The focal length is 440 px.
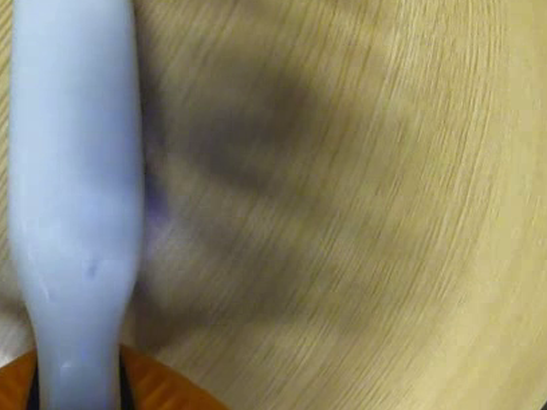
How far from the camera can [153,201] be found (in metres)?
0.145

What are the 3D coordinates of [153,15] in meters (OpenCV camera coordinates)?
(-0.040, -0.082, 0.146)

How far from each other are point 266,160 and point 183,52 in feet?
0.179

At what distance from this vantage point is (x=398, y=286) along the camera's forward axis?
18.5 centimetres

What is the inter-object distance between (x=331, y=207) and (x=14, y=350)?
13.4 cm

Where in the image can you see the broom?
[74, 150]

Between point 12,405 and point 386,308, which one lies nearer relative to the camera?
point 12,405

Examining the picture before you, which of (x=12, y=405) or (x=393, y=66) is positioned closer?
(x=12, y=405)

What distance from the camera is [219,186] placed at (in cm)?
15.4

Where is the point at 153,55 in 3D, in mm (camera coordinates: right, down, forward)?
(-41, -63, 146)

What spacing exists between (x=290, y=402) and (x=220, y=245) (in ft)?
0.275

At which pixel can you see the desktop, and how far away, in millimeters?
[382,123], 181 millimeters

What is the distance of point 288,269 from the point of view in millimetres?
164

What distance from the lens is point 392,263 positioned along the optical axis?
0.183 metres

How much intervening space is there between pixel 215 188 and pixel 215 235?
19mm

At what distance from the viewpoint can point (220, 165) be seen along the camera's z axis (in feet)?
0.505

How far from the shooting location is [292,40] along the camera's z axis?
0.548ft

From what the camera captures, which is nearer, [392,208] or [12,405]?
[12,405]

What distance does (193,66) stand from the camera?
151mm
